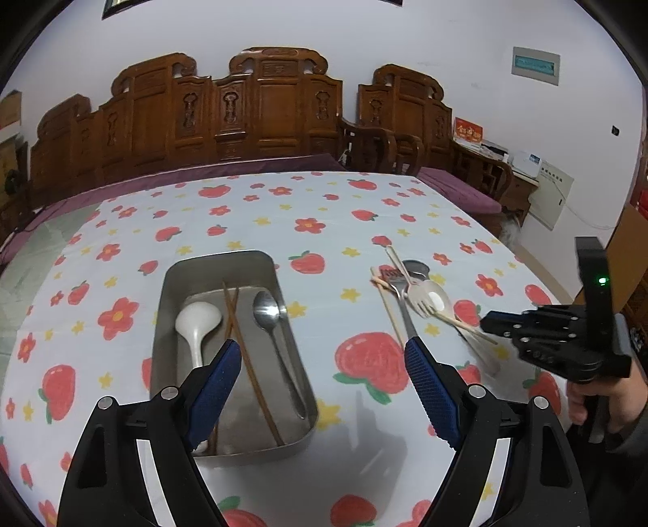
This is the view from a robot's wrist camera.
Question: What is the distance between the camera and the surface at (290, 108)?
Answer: 108.0 centimetres

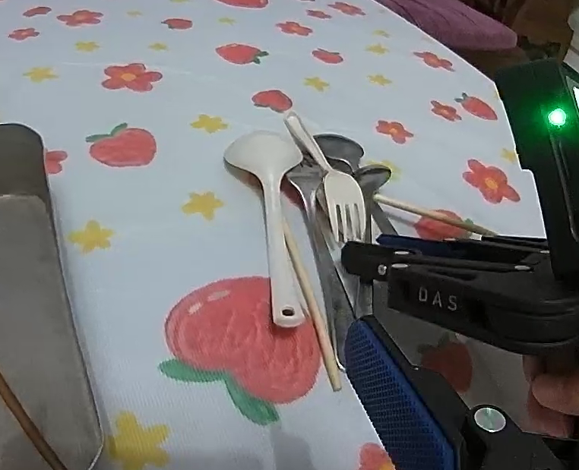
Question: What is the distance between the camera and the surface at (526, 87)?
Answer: 15.0 centimetres

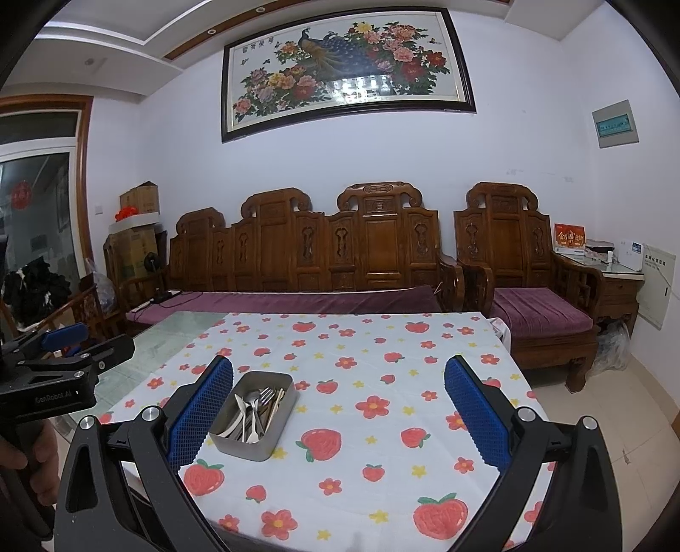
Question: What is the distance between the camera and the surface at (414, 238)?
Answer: 149.8 centimetres

